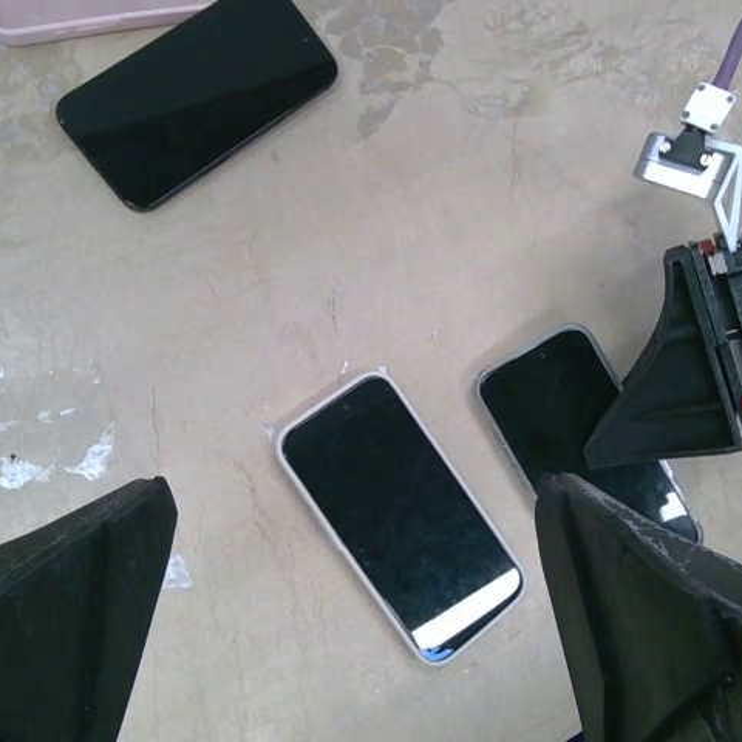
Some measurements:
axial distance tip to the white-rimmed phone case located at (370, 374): 16.2 centimetres.
